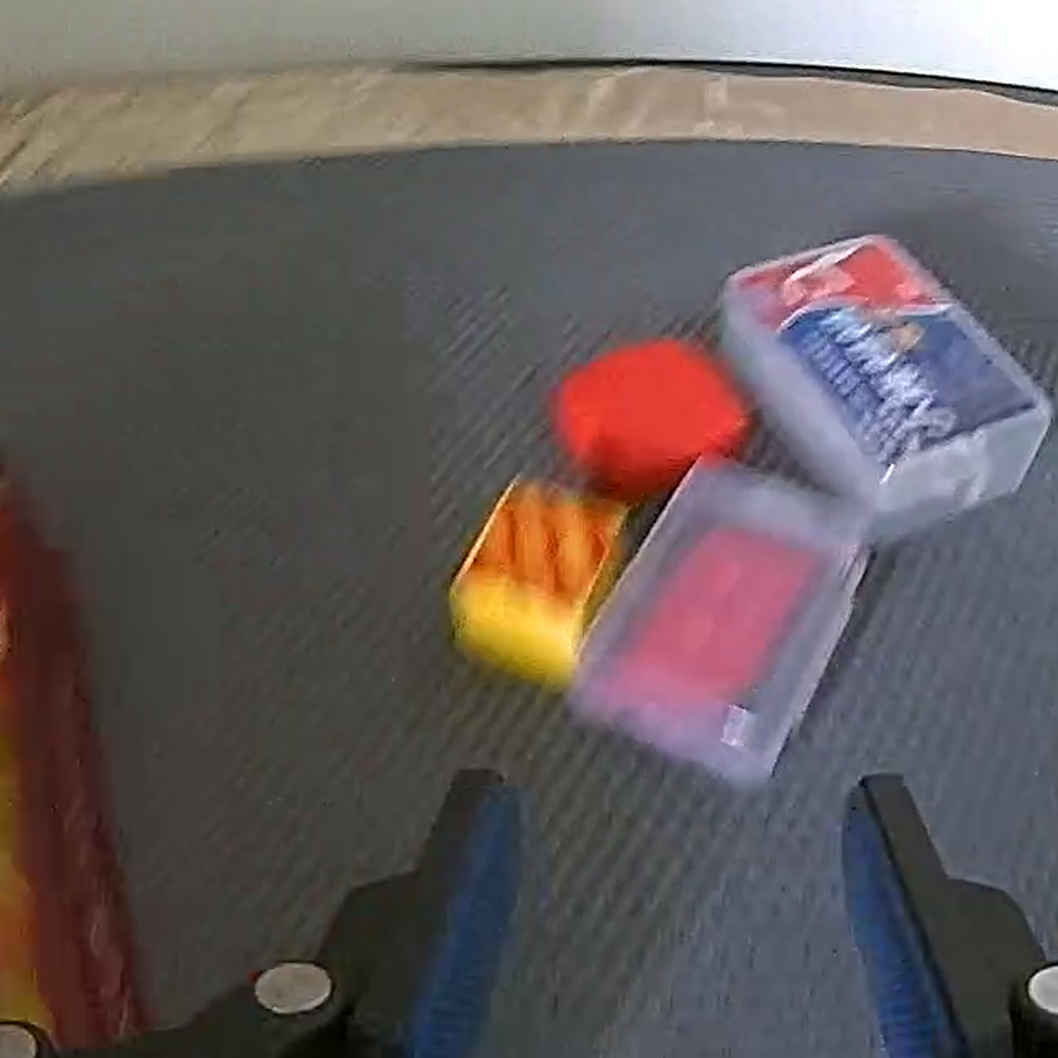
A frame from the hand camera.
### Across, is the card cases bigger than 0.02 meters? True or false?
true

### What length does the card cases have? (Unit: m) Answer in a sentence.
I'd put the card cases at 0.079 meters.

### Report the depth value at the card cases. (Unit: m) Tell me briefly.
Close to 0.245 meters.

